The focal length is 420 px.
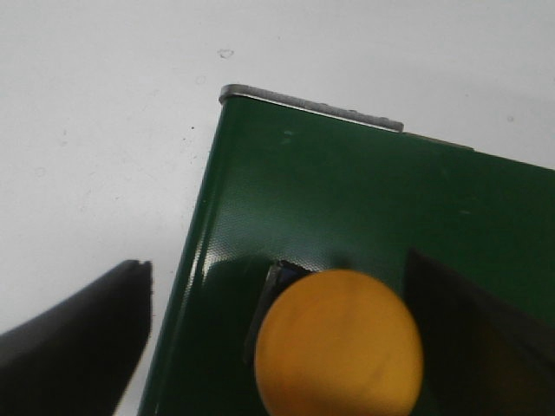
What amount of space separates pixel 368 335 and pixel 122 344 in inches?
2.11

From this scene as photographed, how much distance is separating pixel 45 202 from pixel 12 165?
0.029m

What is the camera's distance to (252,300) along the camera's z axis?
0.549ft

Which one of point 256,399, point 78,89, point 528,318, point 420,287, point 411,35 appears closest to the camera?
point 528,318

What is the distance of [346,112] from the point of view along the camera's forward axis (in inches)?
7.24

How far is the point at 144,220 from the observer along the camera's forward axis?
23.7cm

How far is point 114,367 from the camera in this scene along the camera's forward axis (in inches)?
3.54

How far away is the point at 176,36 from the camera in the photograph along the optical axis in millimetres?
262

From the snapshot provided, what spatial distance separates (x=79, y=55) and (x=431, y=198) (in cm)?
21.4

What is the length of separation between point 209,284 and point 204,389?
38mm

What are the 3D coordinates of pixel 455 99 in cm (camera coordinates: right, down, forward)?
(11.0, -5.6, 26.6)

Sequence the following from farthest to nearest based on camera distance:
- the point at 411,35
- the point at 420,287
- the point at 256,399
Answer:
the point at 411,35, the point at 256,399, the point at 420,287

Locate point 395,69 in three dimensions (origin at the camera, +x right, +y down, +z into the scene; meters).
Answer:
(0.074, -0.075, 0.267)

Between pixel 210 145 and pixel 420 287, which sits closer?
pixel 420 287

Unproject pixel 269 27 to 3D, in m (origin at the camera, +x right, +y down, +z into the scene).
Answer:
(-0.006, -0.101, 0.268)

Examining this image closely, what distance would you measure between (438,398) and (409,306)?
0.076 ft

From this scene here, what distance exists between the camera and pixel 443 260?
0.176 metres

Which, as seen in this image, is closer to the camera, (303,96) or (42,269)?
(42,269)

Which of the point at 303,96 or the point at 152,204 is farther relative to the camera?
the point at 303,96

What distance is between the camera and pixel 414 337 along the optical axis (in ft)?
0.312

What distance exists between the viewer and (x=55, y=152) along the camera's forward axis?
241mm

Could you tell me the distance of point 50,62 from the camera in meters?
0.252

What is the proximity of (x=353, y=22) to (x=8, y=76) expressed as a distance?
0.689ft
